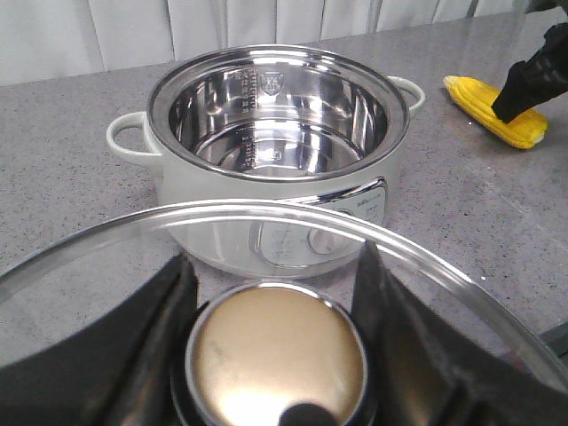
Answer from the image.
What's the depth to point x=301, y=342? 0.095 m
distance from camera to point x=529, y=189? 0.524 m
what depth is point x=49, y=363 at 0.068 m
